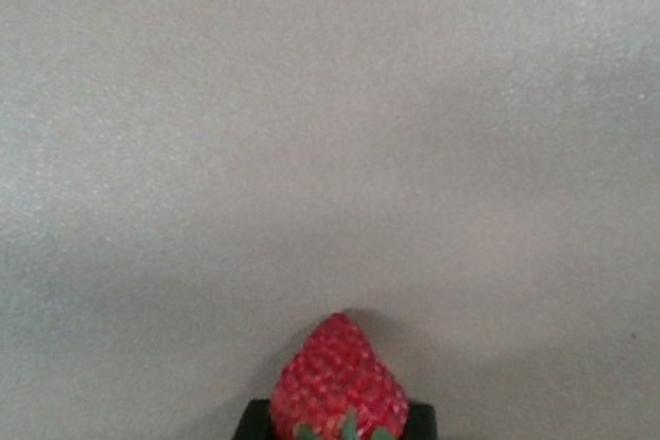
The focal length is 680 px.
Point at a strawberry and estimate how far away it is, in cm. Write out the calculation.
Position in the image: (338, 405)
Edge pixels: (270, 407), (407, 407)
Apparent size = 407 - 270 = 137 px
Physical size ~ 2.9 cm
Depth = focal length * physical size / apparent size = 680 * 2.9 / 137 = 14.4 cm
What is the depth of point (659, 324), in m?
0.16
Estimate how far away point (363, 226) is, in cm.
15.6
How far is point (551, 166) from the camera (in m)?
0.15
